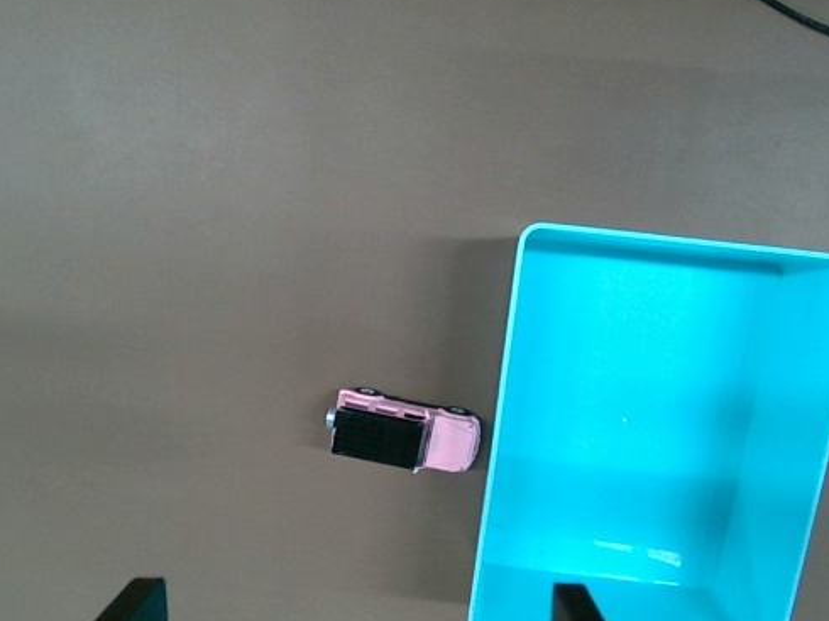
Tell me if the pink jeep toy would slide into a 3 cm opening without touching the sides.
[A] No
[B] Yes
Answer: [A]
What's your best estimate of how long the pink jeep toy is?
[A] 19.0 cm
[B] 12.3 cm
Answer: [B]
From this vantage point, how far off is the turquoise bin?
[A] 53.3 cm
[B] 26.4 cm
Answer: [A]
In this picture, how far from the camera is the pink jeep toy?
[A] 73.0 cm
[B] 51.1 cm
Answer: [B]
